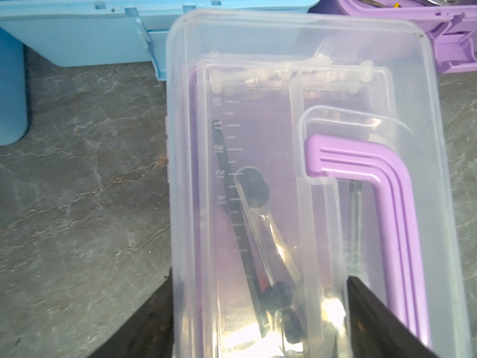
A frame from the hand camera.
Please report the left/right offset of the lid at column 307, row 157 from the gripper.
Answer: Right: 25 mm.
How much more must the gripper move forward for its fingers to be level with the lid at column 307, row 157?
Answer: 29 mm.
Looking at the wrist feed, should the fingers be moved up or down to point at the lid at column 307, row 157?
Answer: Up.
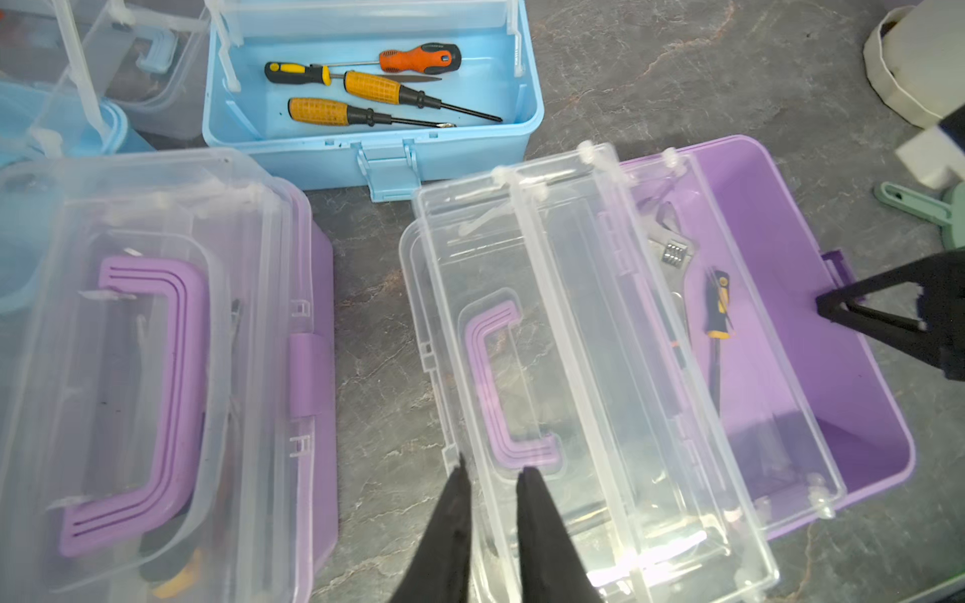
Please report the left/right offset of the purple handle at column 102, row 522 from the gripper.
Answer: Left: 167 mm.
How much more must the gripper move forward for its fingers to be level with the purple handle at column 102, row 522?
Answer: 28 mm.
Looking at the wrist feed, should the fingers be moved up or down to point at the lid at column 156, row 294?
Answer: Up.
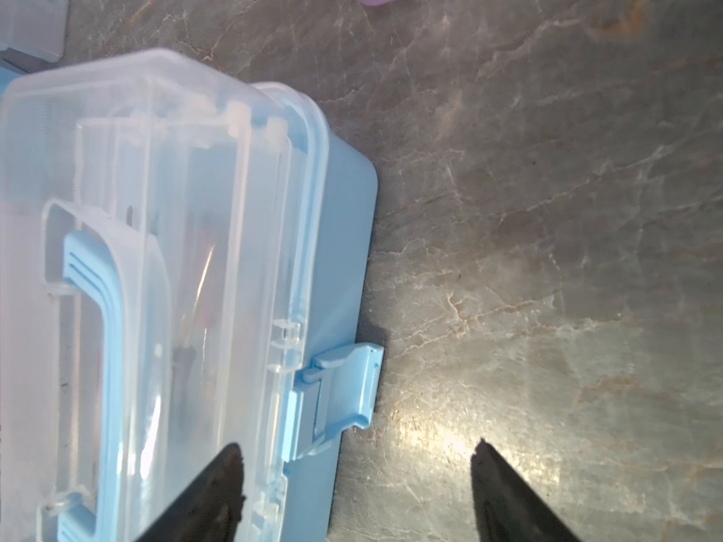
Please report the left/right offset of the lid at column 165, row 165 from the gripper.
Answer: Left: 59 mm.
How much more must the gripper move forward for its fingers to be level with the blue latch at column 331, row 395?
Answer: 67 mm.
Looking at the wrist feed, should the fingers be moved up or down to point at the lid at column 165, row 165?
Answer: Up.
